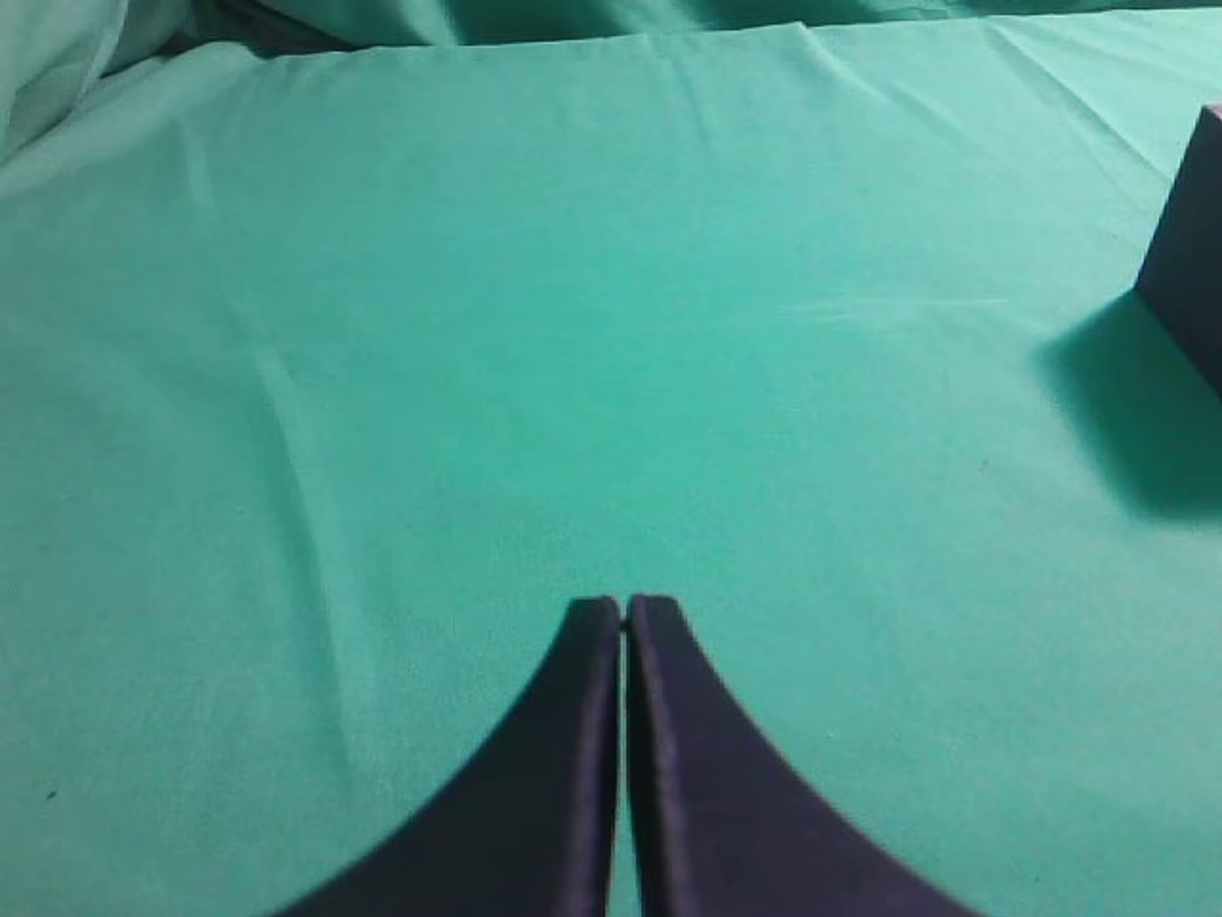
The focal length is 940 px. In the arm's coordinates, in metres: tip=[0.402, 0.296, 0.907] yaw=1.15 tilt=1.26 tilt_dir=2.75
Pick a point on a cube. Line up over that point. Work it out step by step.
Cube: at (1194, 258)
Where the gripper would land: below the picture
Error right in the picture ~ 0.206 m
Error up in the picture ~ 0.242 m
Picture right, in the arm's axes = (cos(yaw), sin(yaw)) = (cos(1.15), sin(1.15)) = (0.408, 0.913)
Picture up, in the arm's axes = (-sin(yaw), cos(yaw)) = (-0.913, 0.408)
Move = error right * picture right + error up * picture up = 0.206 * (0.408, 0.913) + 0.242 * (-0.913, 0.408) = (-0.137, 0.287) m
Goal = tip + move = (0.402, 0.296) + (-0.137, 0.287) = (0.265, 0.583) m
Distance to move = sqrt((-0.137)**2 + 0.287**2) = 0.318 m
Lined up before the move (within 0.02 m)? 0.318 >= 0.02, so no
